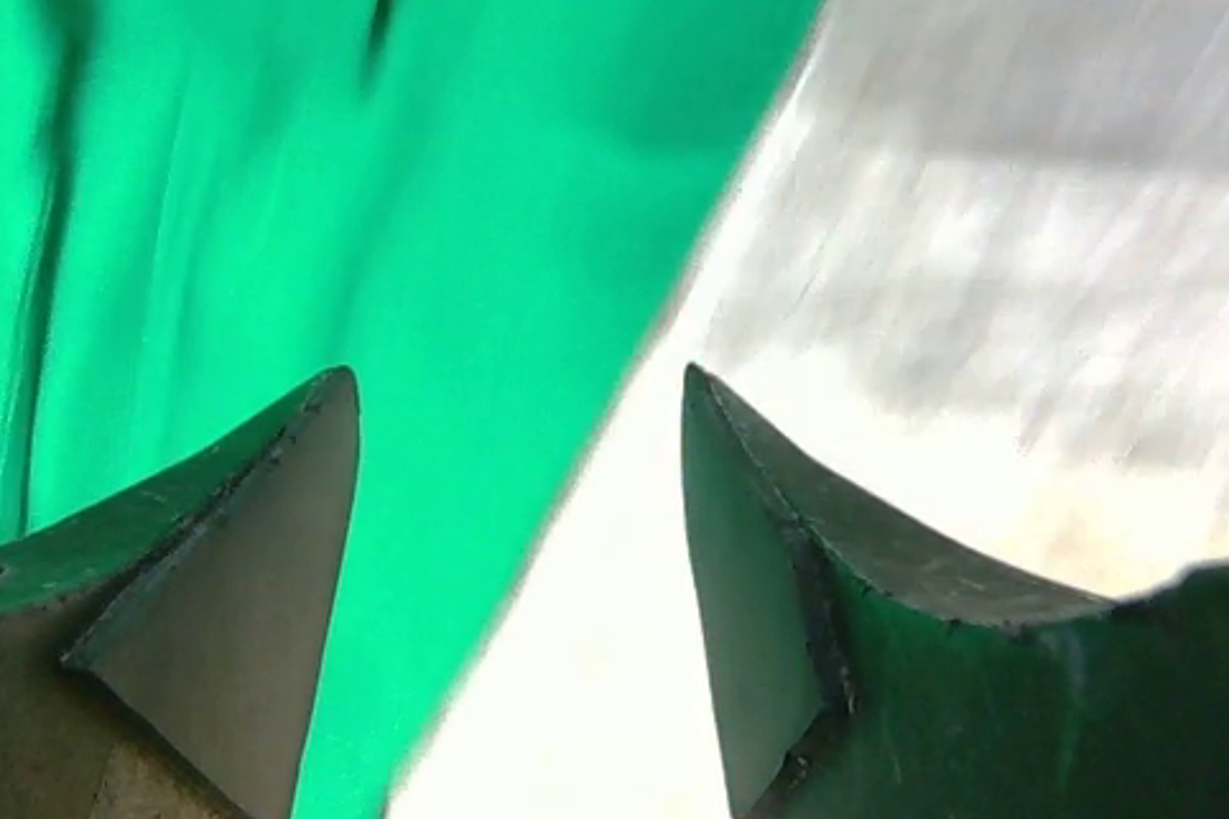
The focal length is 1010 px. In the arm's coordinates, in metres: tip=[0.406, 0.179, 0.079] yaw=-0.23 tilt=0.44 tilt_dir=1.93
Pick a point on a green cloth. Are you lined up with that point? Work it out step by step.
Green cloth: pixel (210, 31)
Where the gripper would land: (609, 206)
Error right in the image ≈ -0.085 m
Error up in the image ≈ 0.030 m
Image right, in the arm's axes = (cos(yaw), sin(yaw)) = (cos(-0.23), sin(-0.23)) = (0.974, -0.228)
Image up, in the arm's axes = (-sin(yaw), cos(yaw)) = (0.228, 0.974)
Move = error right * image right + error up * image up = -0.085 * (0.974, -0.228) + 0.030 * (0.228, 0.974) = (-0.076, 0.049) m
New position = tip + move = (0.406, 0.179) + (-0.076, 0.049) = (0.330, 0.228) m
Length of the move = sqrt((-0.076)^2 + 0.049^2) = 0.090 m
Lined up (within 0.02 m)? 0.090 >= 0.02, so no
